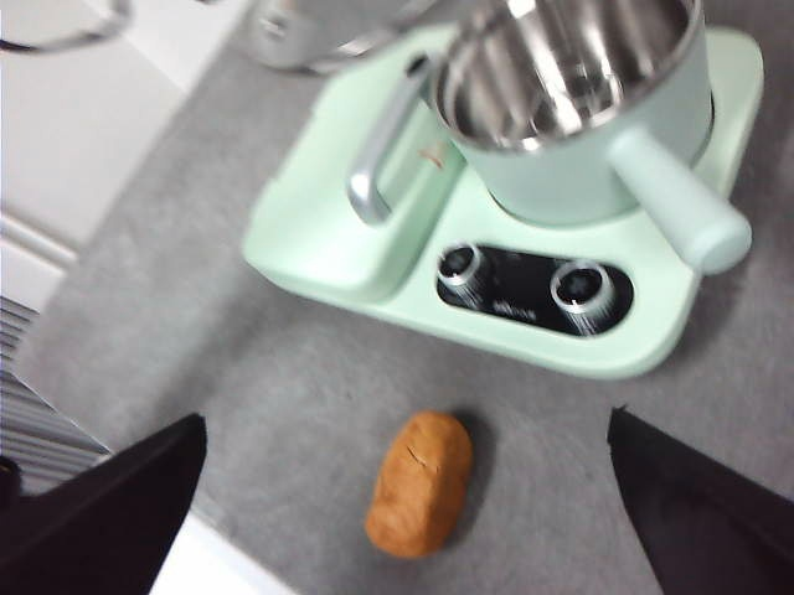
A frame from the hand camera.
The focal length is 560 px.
Input: Across the image, toward the orange-brown rough-skinned potato, which way does the small knob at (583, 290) need to go? Left or right?
Output: left
Input: In the direction the gripper is pointing, would moving 10 centimeters leave the fingertips short of the orange-brown rough-skinned potato? (yes/no)
Output: Yes
Input: As seen in the frame, should the small knob be carried up or down to reach the orange-brown rough-skinned potato?
Output: down
